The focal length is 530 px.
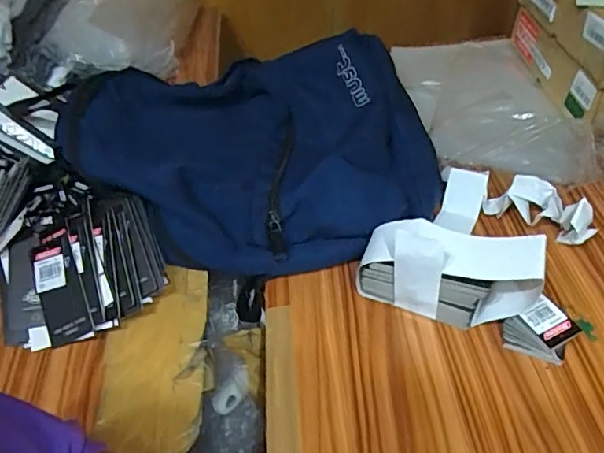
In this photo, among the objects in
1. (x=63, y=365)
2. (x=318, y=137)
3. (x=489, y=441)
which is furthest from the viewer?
(x=318, y=137)

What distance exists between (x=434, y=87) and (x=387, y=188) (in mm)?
300

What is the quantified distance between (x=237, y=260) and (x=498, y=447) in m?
0.293

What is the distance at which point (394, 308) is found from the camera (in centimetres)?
52.3

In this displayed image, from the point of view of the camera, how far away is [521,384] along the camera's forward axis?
0.454m

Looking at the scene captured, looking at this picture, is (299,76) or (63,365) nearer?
(63,365)

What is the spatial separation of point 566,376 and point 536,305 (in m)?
0.065

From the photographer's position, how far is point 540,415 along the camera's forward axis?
0.434 meters

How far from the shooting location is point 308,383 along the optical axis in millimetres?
472

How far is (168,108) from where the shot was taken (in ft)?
2.274

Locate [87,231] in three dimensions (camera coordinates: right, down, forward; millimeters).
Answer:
(-222, 5, 554)

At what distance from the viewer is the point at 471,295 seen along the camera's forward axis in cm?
47.1

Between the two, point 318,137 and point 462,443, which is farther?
point 318,137

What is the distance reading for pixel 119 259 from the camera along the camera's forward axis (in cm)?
54.1

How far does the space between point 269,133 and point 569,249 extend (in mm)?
371

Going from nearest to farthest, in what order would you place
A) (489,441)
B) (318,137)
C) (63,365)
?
(489,441), (63,365), (318,137)

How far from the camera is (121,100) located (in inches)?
25.62

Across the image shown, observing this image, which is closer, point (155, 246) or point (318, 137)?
point (155, 246)

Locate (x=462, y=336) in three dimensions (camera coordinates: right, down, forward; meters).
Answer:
(0.151, 0.102, 0.491)

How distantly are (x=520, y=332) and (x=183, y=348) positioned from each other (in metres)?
0.312

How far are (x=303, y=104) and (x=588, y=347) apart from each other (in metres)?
0.422

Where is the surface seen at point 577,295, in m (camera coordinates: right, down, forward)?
(0.269, 0.067, 0.511)

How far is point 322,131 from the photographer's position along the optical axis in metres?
0.645
